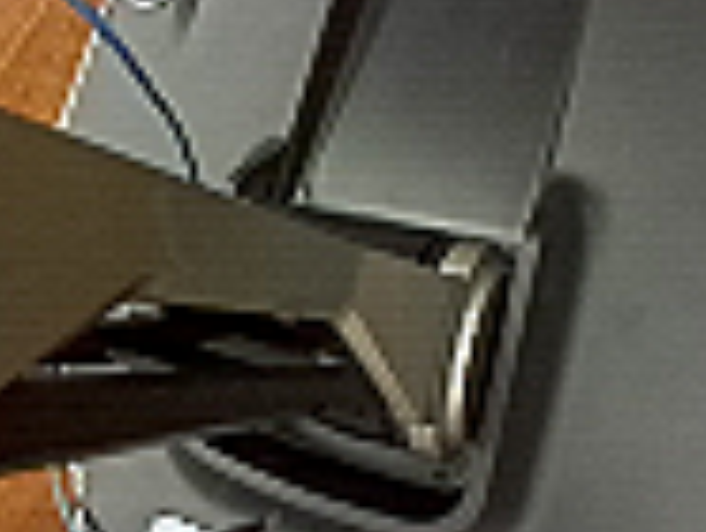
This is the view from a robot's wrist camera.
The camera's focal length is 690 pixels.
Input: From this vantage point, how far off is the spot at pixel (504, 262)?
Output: Around 14.7 inches.
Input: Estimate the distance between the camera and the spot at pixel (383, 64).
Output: Looks like 20.3 inches.
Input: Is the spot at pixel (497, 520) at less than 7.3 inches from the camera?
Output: No.
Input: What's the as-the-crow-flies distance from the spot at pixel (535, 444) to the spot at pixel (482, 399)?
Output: About 1.6 inches apart.
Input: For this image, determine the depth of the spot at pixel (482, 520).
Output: That's 14.6 inches.
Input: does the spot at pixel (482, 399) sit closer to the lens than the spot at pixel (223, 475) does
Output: Yes.
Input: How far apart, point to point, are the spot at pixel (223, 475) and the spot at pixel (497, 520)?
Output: roughly 7.9 inches
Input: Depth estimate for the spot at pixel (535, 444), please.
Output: About 14.6 inches.
